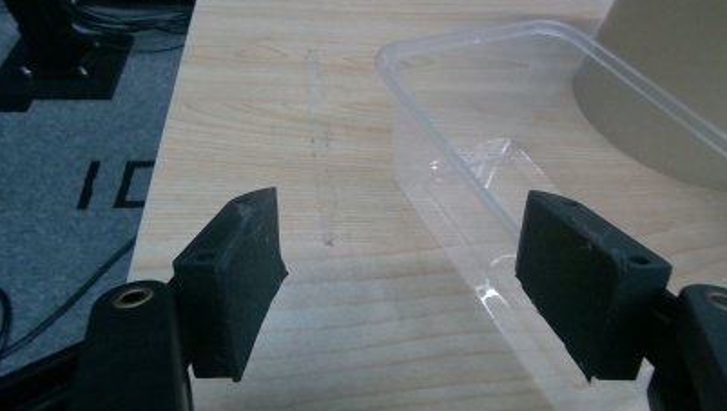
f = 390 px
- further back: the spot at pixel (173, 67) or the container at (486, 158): The spot at pixel (173, 67)
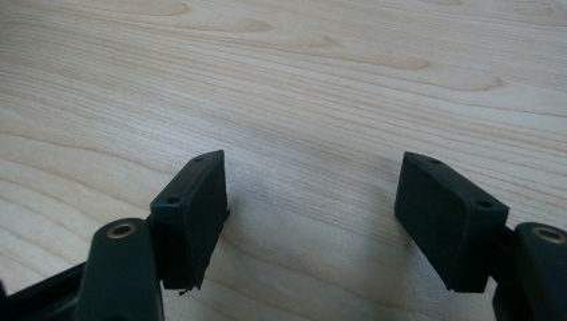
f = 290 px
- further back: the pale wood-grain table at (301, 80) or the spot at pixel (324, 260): The pale wood-grain table at (301, 80)
